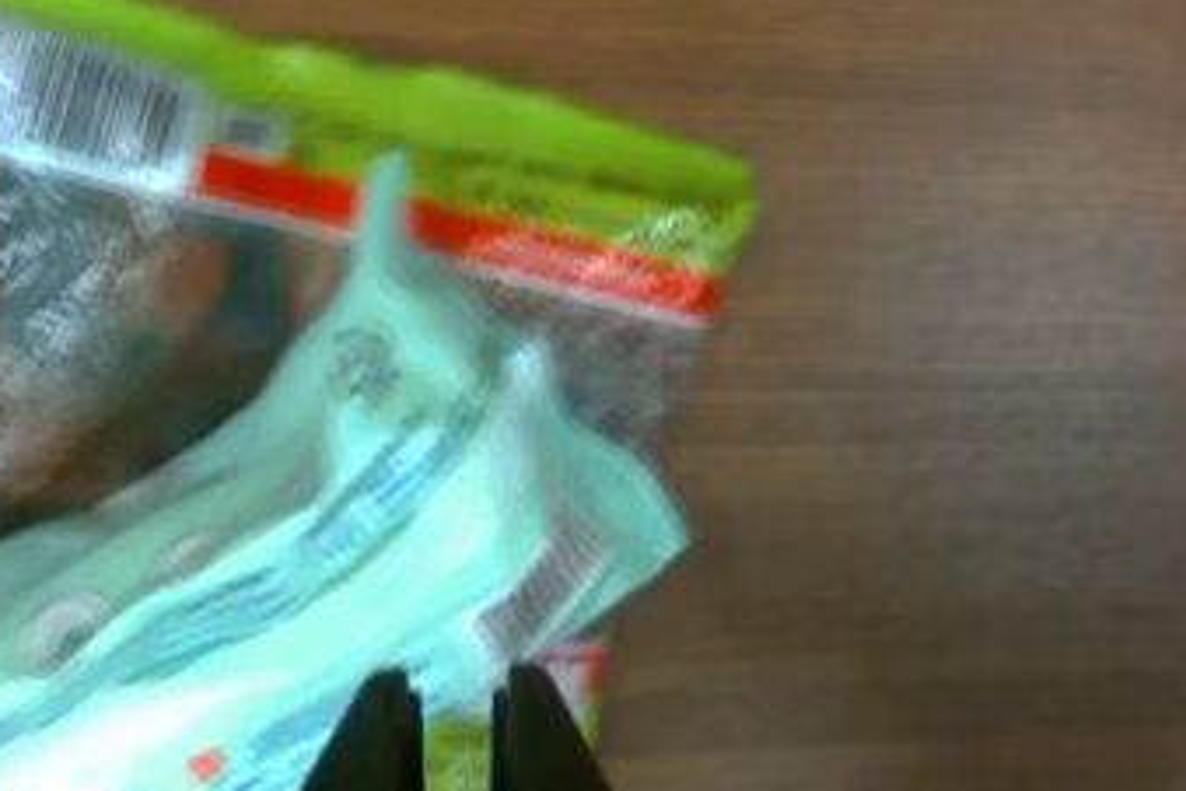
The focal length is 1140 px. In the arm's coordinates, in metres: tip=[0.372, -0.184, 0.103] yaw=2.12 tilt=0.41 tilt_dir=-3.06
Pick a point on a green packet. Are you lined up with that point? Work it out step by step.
Green packet: pixel (155, 145)
Spot straight below the gripper: (377, 553)
Offset right in the picture ~ -0.032 m
Offset up in the picture ~ 0.056 m
Picture right, in the arm's axes = (cos(yaw), sin(yaw)) = (cos(2.12), sin(2.12)) = (-0.522, 0.853)
Picture up, in the arm's axes = (-sin(yaw), cos(yaw)) = (-0.853, -0.522)
Move = offset right * picture right + offset up * picture up = -0.032 * (-0.522, 0.853) + 0.056 * (-0.853, -0.522) = (-0.031, -0.057) m
Target = tip + move = (0.372, -0.184) + (-0.031, -0.057) = (0.341, -0.241) m
Distance to move = sqrt((-0.031)**2 + (-0.057)**2) = 0.065 m
Lined up (within 0.02 m)? 0.065 >= 0.02, so no
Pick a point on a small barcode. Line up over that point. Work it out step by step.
Small barcode: pixel (61, 103)
Spot straight below the gripper: (377, 553)
Offset right in the picture ~ -0.047 m
Offset up in the picture ~ 0.063 m
Picture right, in the arm's axes = (cos(yaw), sin(yaw)) = (cos(2.12), sin(2.12)) = (-0.522, 0.853)
Picture up, in the arm's axes = (-sin(yaw), cos(yaw)) = (-0.853, -0.522)
Move = offset right * picture right + offset up * picture up = -0.047 * (-0.522, 0.853) + 0.063 * (-0.853, -0.522) = (-0.029, -0.073) m
Target = tip + move = (0.372, -0.184) + (-0.029, -0.073) = (0.343, -0.257) m
Distance to move = sqrt((-0.029)**2 + (-0.073)**2) = 0.079 m
Lined up to begin with (within 0.02 m)? 0.079 >= 0.02, so no
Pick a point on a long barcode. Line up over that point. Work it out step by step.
Long barcode: pixel (575, 558)
Spot straight below the gripper: (377, 553)
Offset right in the picture ~ 0.028 m
Offset up in the picture ~ -0.003 m
Picture right, in the arm's axes = (cos(yaw), sin(yaw)) = (cos(2.12), sin(2.12)) = (-0.522, 0.853)
Picture up, in the arm's axes = (-sin(yaw), cos(yaw)) = (-0.853, -0.522)
Move = offset right * picture right + offset up * picture up = 0.028 * (-0.522, 0.853) + (-0.003) * (-0.853, -0.522) = (-0.012, 0.025) m
Target = tip + move = (0.372, -0.184) + (-0.012, 0.025) = (0.360, -0.159) m
Distance to move = sqrt((-0.012)**2 + 0.025**2) = 0.028 m
Lined up to begin with (within 0.02 m)? 0.028 >= 0.02, so no
